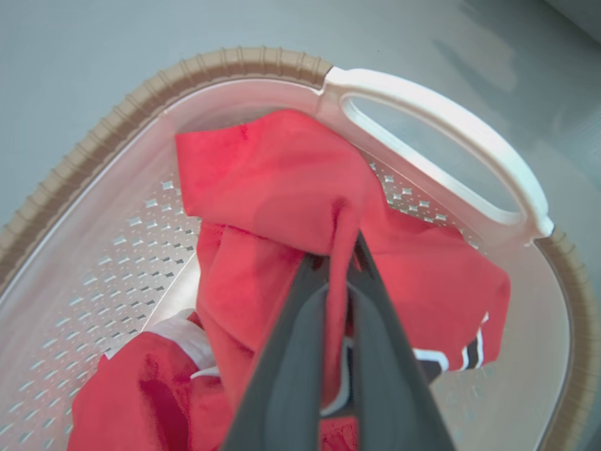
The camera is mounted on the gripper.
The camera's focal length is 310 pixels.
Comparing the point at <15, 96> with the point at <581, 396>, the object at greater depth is the point at <15, 96>.
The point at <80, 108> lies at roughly 0.256m from the camera.
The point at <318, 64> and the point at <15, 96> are 0.271m apart.
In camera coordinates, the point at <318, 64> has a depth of 0.125m.
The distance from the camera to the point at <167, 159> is 0.151m.
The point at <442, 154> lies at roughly 0.260m from the camera.
